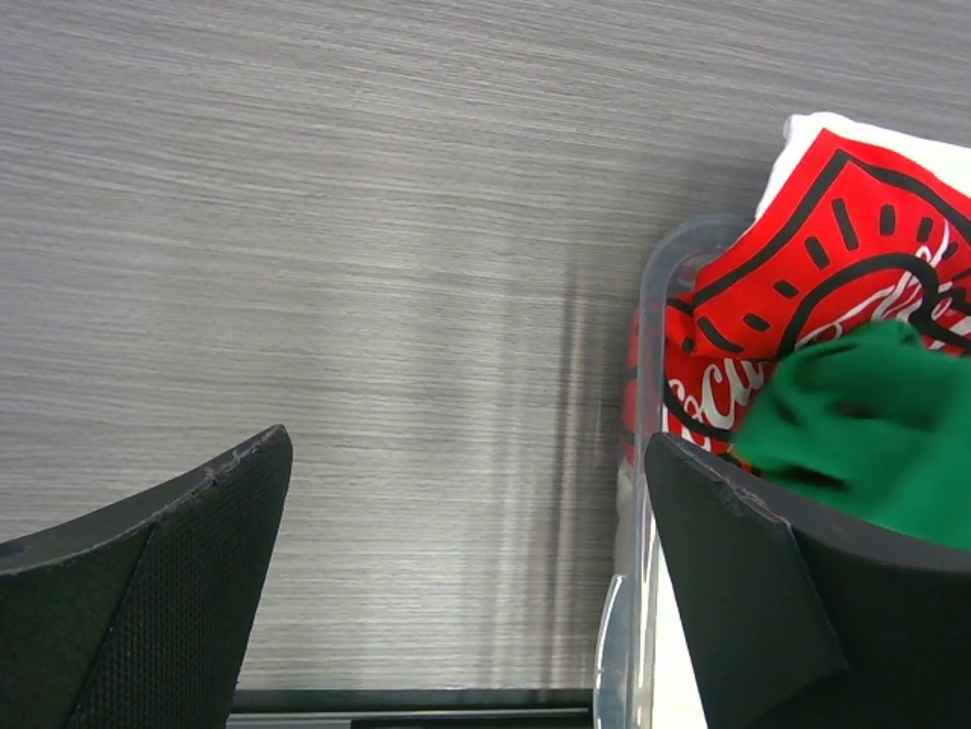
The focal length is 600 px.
Query: how far are the fingertips from the green cloth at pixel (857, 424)?
[a] 9.5 cm
[b] 2.4 cm
[c] 4.7 cm
[d] 19.2 cm
Result: d
